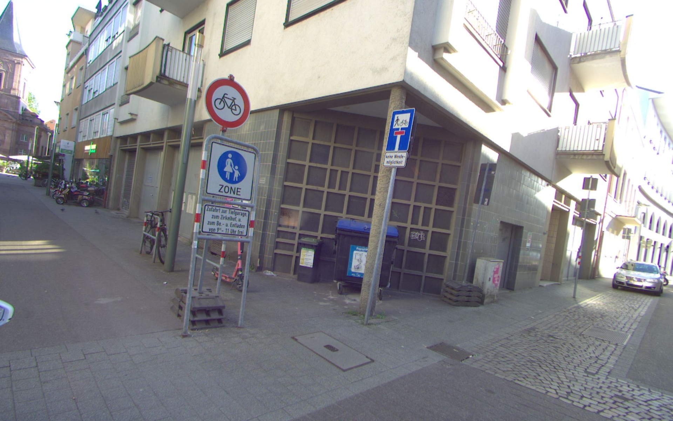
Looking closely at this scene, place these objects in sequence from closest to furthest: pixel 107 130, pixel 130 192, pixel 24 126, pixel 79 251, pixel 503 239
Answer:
pixel 79 251
pixel 503 239
pixel 130 192
pixel 107 130
pixel 24 126

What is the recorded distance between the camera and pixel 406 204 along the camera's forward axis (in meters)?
7.87

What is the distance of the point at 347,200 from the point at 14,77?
8702cm

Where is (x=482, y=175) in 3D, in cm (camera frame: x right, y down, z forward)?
(316, -93, 755)

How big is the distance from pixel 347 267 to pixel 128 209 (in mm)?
13147

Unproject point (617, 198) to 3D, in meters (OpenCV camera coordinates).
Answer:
(18.74, -1.40, 23.24)

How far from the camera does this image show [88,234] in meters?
10.1

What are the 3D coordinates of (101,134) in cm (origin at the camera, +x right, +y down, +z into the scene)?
(-1437, -495, 2096)

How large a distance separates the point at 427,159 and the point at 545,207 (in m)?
6.46

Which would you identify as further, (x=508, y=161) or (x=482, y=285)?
(x=508, y=161)

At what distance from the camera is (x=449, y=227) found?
7.94 meters

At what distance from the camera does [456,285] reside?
739cm

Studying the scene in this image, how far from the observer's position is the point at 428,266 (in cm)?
795

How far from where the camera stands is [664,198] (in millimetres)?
41272

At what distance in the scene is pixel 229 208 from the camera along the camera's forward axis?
403 centimetres

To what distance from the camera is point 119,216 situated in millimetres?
15888

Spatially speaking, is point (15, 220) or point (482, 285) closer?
point (482, 285)

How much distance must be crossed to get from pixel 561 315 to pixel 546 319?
92cm

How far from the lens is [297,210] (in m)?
7.89

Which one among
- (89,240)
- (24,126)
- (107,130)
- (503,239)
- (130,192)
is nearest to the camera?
(89,240)

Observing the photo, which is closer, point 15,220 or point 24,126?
point 15,220

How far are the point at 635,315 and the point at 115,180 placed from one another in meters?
22.1

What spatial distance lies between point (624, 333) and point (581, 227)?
42.6 ft
